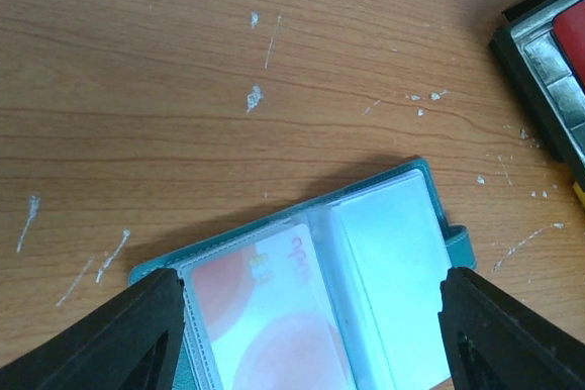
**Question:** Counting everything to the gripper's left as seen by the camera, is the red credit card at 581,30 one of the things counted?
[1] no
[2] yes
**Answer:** 1

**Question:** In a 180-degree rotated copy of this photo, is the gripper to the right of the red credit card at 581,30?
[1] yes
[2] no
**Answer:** 1

